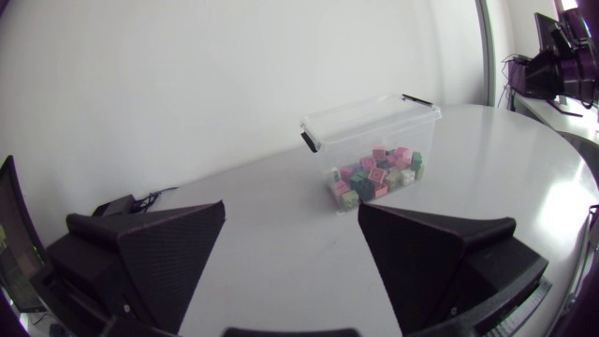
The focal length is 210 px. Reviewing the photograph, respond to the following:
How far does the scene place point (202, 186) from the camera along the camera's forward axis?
2.244ft

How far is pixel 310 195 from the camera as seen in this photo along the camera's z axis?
0.517 metres

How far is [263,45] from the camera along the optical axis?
622 millimetres

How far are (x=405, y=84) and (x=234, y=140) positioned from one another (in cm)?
75.2

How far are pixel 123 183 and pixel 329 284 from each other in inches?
32.86

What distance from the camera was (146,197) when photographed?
0.661m

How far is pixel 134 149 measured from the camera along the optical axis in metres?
0.631

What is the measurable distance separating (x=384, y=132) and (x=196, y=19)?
0.637 m

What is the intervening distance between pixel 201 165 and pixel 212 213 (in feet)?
2.285

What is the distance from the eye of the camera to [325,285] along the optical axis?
29.4 cm

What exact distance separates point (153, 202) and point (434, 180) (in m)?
0.897

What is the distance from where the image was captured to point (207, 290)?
0.317 m

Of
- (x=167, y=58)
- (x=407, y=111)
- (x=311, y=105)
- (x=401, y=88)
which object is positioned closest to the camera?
(x=407, y=111)

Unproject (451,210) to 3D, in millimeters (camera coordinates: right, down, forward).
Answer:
(331, 118, 333)

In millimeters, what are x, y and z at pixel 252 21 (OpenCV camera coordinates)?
(-124, -423, 581)

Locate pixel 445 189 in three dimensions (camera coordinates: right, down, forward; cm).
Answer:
(35.6, 8.4, 38.7)

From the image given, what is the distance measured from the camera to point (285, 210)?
0.487 m

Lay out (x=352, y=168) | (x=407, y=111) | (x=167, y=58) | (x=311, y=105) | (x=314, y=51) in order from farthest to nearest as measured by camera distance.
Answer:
1. (x=311, y=105)
2. (x=314, y=51)
3. (x=167, y=58)
4. (x=407, y=111)
5. (x=352, y=168)

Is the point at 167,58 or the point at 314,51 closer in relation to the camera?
the point at 167,58

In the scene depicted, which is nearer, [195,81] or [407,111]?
[407,111]

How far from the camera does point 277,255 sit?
374mm

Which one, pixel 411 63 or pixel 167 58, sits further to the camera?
pixel 411 63

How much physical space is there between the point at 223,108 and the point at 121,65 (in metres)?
0.422
